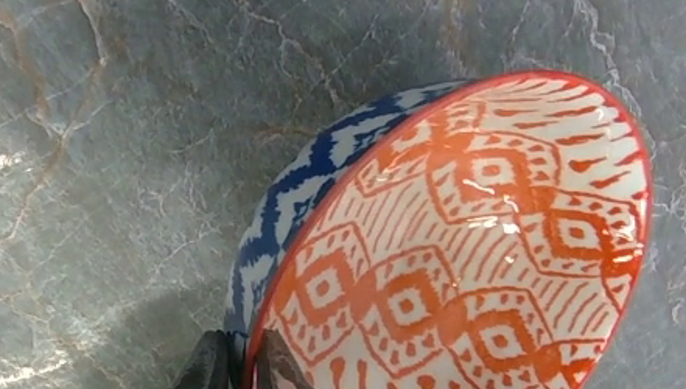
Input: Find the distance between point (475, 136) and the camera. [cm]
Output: 17.9 cm.
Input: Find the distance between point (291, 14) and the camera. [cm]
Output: 16.9 cm.
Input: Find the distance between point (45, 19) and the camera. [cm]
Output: 14.6 cm.
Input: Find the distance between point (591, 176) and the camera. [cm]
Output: 18.1 cm.
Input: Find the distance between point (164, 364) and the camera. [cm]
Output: 20.4 cm.
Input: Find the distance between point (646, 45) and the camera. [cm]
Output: 21.8 cm.
